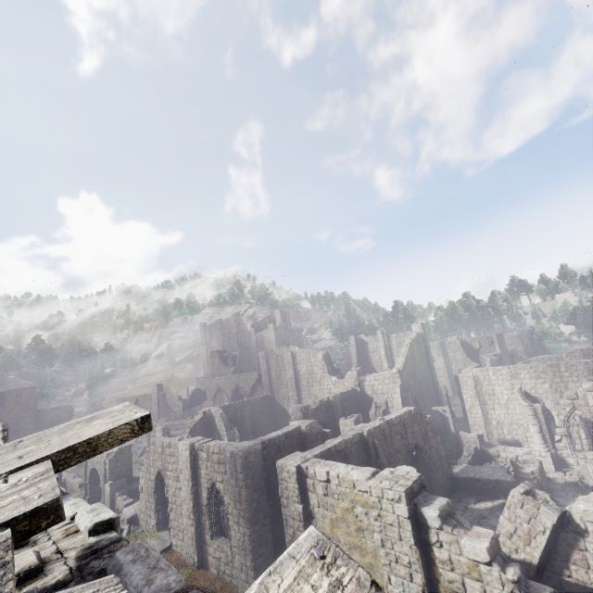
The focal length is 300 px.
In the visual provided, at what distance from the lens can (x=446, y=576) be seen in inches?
310

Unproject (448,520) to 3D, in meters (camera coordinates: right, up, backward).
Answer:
(4.18, -6.14, -8.13)

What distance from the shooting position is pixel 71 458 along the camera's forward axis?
2.08 m

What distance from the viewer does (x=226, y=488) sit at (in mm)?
15422

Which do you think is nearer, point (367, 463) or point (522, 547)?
point (522, 547)

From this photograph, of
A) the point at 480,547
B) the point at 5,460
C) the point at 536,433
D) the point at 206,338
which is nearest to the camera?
the point at 5,460

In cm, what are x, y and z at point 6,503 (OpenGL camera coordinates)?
(-153, -109, -156)

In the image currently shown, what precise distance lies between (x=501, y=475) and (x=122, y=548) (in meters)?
22.8

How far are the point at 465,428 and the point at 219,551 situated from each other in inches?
1218

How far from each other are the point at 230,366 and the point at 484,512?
49.2 m

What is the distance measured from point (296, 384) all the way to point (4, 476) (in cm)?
3829

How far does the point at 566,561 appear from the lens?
9844mm

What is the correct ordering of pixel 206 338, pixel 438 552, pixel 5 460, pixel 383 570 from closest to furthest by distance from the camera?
pixel 5 460, pixel 438 552, pixel 383 570, pixel 206 338

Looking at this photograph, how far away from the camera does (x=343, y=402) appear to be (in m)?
30.1

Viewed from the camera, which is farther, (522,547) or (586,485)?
(586,485)

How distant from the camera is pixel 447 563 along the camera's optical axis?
7816mm

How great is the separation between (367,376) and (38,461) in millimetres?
32754

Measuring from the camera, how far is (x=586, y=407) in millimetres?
19750

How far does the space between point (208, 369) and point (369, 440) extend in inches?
2528

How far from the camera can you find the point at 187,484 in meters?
17.3

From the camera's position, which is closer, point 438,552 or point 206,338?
point 438,552

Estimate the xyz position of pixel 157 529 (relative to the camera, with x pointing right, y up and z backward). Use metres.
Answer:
(-9.43, -15.87, -20.19)

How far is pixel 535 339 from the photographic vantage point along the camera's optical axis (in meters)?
61.0
